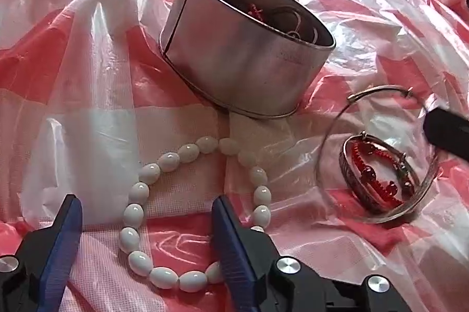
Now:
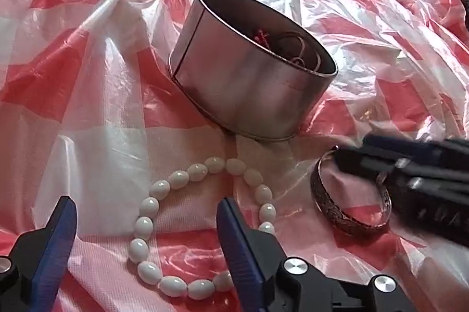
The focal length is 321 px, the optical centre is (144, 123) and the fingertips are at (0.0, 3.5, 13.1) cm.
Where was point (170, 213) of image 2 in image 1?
[161, 197]
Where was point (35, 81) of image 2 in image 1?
[18, 64]
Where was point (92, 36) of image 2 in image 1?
[78, 16]
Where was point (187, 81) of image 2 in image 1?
[177, 58]
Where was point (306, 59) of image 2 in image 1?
[303, 32]
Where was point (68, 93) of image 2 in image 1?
[54, 75]
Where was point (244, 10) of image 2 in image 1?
out of view
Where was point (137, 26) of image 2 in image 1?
[125, 5]
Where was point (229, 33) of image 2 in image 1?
[220, 6]
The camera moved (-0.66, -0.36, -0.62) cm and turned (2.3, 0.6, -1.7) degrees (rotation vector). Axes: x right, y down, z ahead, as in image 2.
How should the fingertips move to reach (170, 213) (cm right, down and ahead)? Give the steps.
In image 1: (161, 197)
Lens distortion: small
Corrected for the turn = (161, 197) rotated by (-2.3, -0.6, 1.7) degrees = (155, 211)
Shift in x = 155 - 170 = -15 px
Pixels from centre = 155 - 144 = 11 px
Depth = (focal length × move right - pixels from centre × move ahead) / shift = (321 × (-0.66) - 11 × (-0.62)) / (-15) = (-211.86 - (-6.82)) / (-15) = -205.04 / (-15) = 13.7 cm
Right of the camera = (x - centre x) × depth / focal length = (170 - 144) × 13.7 / 321 = 1.1 cm
Down from the camera = (y - centre y) × depth / focal length = (213 - 123) × 13.7 / 321 = 3.8 cm
Offset = (right, down, depth) - fingertips = (1.1, 3.8, 13.7) - (0.0, 3.5, 13.1) = (1.1, 0.3, 0.6) cm
If I closed now, would that point be between the fingertips? yes
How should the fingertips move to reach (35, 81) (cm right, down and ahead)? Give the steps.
In image 1: (18, 64)
Lens distortion: too large to triangulate
Estimated depth ≈ 13.9 cm
Right of the camera ≈ -5.0 cm
Down from the camera ≈ -1.9 cm
Offset = (right, down, depth) - fingertips = (-5.0, -1.9, 13.9) - (0.0, 3.5, 13.1) = (-5.0, -5.4, 0.8) cm
If I closed now, would that point be between the fingertips? no
